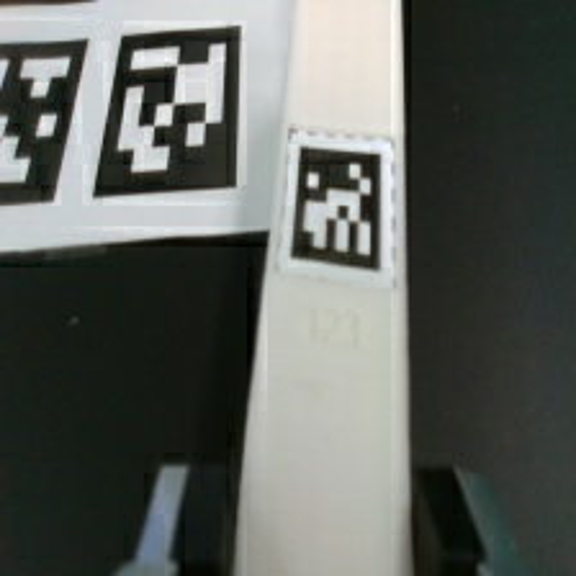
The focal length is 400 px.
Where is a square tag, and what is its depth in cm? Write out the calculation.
Pixel: (173, 117)
Endpoints: (109, 111), (237, 115)
Size in pixels = sqrt((237 - 109)**2 + (115 - 111)**2) = 128 px
Real size ~ 4.8 cm
Distance from the camera = focal length * real size / size in pixels = 400 * 4.8 / 128 = 15.0 cm
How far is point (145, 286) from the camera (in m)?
0.125
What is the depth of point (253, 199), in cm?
13.5
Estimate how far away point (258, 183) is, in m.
0.137
